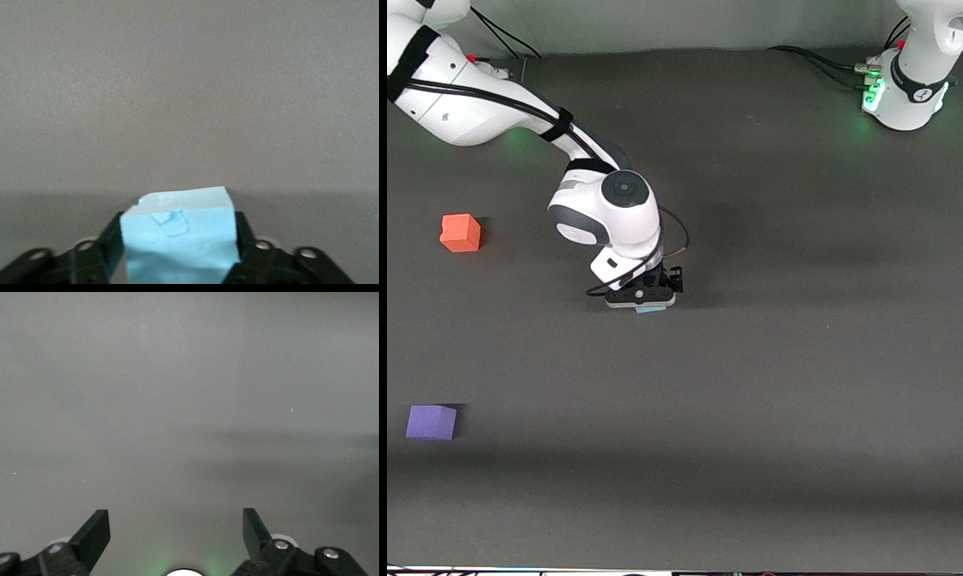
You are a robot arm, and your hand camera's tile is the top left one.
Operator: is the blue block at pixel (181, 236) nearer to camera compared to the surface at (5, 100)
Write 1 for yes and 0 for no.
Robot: 1
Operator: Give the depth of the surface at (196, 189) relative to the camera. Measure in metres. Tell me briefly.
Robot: I'd estimate 0.180 metres.
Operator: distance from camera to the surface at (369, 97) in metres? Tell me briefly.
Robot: Close to 0.178 metres.
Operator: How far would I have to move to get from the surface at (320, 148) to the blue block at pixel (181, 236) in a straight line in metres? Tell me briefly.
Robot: They're about 0.129 metres apart.
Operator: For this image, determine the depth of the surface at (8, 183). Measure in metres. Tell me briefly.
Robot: Looks like 0.182 metres.
